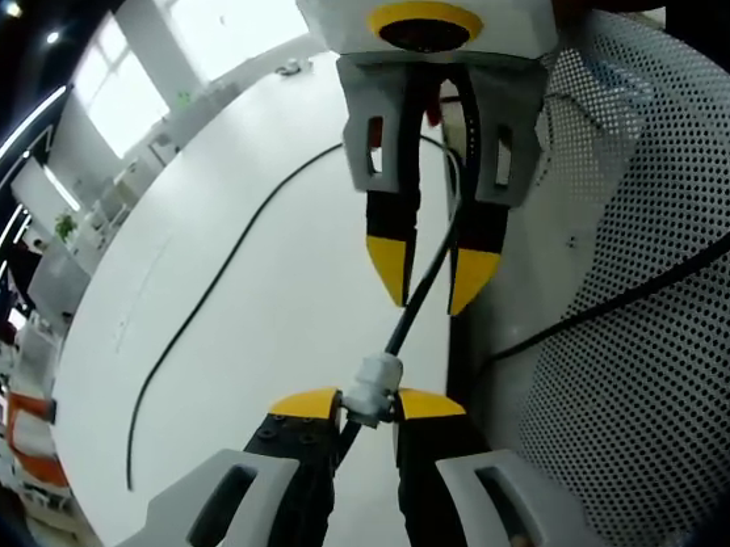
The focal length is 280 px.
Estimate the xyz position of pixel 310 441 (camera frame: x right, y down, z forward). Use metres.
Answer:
(-0.017, 0.051, 0.073)

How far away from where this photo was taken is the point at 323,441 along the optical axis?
7.3 centimetres

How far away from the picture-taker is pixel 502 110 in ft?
0.274

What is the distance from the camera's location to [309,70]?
1037 millimetres

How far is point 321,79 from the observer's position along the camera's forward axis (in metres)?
0.828

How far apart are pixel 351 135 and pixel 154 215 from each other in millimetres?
814

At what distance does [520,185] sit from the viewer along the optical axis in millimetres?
96

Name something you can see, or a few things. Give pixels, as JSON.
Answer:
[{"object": "white cable gland", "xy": [373, 384]}]

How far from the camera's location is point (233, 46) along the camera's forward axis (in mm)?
1561

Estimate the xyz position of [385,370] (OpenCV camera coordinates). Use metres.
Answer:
(0.008, 0.039, 0.106)

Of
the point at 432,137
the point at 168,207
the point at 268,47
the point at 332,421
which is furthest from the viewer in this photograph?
the point at 268,47

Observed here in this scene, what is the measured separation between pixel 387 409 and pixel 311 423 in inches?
1.24

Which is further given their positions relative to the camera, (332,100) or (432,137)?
(332,100)

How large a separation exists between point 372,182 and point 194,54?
2.841 metres

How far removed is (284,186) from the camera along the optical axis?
0.429 metres

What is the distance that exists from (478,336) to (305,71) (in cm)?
136.2

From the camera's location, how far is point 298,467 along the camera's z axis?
2.28 inches

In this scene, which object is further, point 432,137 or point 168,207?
point 168,207
